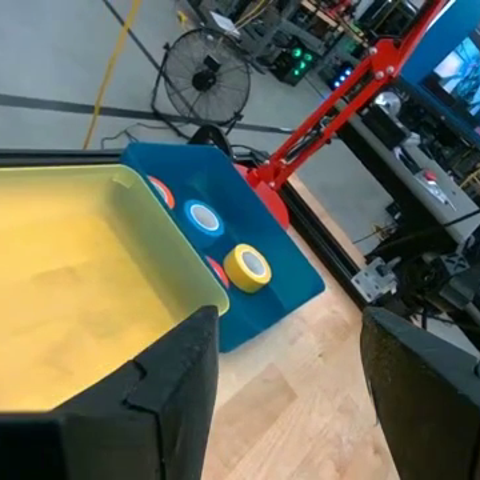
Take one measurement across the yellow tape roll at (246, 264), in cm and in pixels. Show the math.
True size ≈ 5.9 cm
Edge pixels: (230, 252), (263, 285)
Apparent size = √((263 − 230)² + (285 − 252)²) = 47 px
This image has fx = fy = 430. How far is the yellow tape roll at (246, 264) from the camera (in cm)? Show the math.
Distance from the camera = focal length × true size / apparent size = 430 × 5.9 / 47 = 54.0 cm
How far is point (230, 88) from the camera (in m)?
2.61
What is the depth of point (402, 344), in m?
0.08
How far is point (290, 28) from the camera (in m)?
4.39
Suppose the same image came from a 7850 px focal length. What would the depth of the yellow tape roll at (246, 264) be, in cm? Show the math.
Distance from the camera = focal length × true size / apparent size = 7850 × 5.9 / 47 = 985.4 cm
